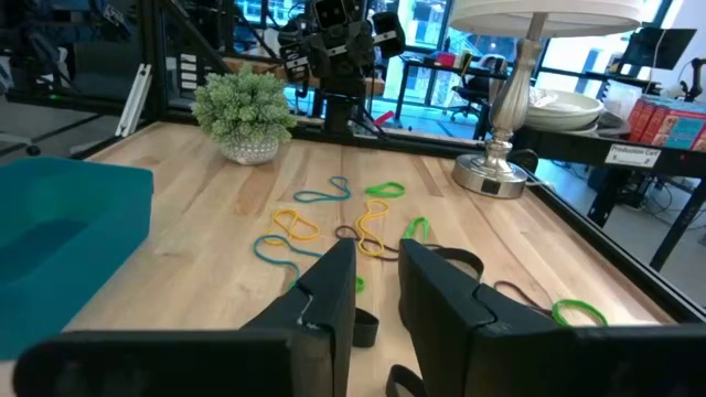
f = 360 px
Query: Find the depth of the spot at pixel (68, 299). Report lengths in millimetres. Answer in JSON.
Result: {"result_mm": 258}
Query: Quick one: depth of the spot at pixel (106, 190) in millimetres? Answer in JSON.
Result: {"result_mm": 366}
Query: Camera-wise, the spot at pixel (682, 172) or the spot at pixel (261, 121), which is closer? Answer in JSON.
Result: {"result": "spot at pixel (261, 121)"}
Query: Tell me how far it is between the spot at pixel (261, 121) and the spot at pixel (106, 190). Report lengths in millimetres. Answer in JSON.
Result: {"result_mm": 222}
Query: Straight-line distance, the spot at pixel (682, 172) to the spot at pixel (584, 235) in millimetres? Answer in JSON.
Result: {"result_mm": 1167}
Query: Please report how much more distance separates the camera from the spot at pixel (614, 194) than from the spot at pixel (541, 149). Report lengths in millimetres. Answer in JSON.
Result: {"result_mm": 546}
